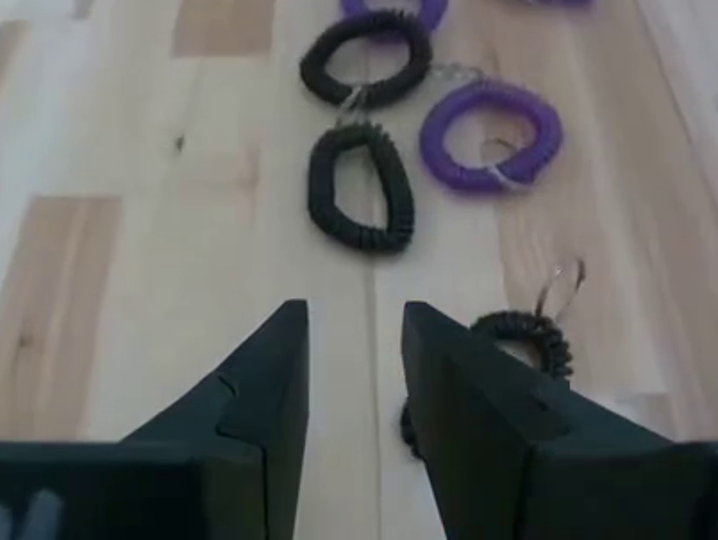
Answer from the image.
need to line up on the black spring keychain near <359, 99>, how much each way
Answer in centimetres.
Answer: 1.4 cm right, then 2.0 cm up
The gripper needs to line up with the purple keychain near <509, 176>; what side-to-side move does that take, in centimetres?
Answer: 6.6 cm right
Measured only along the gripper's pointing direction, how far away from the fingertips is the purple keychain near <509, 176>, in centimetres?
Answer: ~10.9 cm
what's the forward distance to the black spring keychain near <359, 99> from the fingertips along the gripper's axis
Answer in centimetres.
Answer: ~14.2 cm
